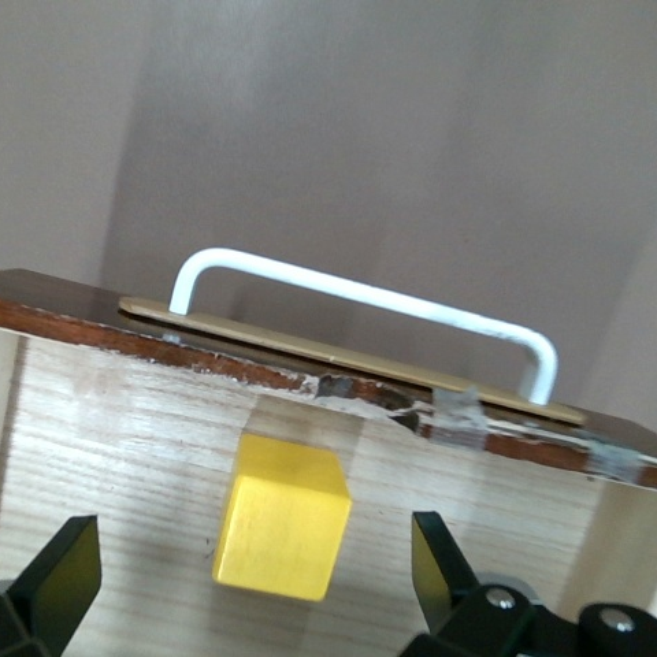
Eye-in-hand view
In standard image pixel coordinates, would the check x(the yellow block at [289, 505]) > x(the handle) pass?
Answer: no
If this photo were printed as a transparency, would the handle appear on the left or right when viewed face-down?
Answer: left
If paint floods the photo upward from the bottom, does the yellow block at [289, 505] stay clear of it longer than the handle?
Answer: no
